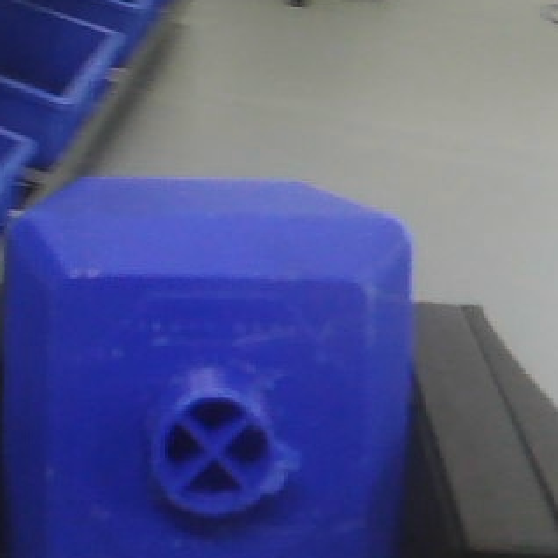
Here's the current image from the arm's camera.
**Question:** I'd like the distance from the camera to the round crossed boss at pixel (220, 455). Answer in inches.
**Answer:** Roughly 3.4 inches from the viewpoint.

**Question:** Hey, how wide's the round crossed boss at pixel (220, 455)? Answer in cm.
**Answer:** Somewhere near 1.2 centimetres.

